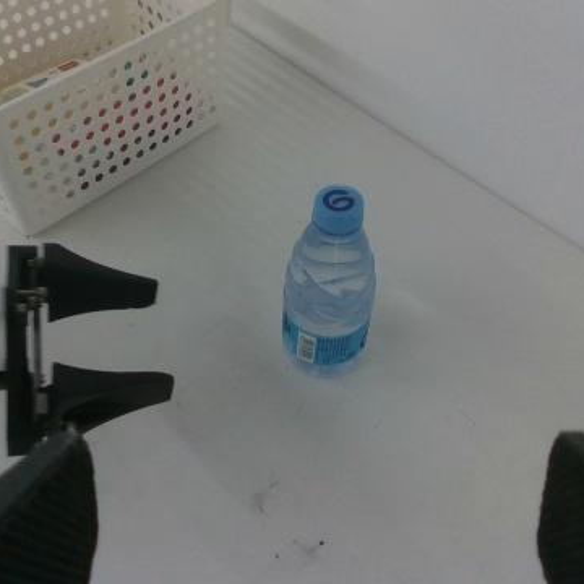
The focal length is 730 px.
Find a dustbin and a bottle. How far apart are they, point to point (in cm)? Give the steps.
Dustbin: pixel (88, 114), depth ≈ 59.6 cm
Bottle: pixel (330, 300), depth ≈ 49.1 cm
Offset in the image plane ≈ 24.1 cm
Depth offset = 59.6 - 49.1 = 10.5 cm
Distance = √(offset in the image plane² + depth offset²) = √(24.1² + 10.5²) = 26.3 cm
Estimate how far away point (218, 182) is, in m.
0.69
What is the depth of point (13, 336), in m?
0.40
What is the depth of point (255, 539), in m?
0.49
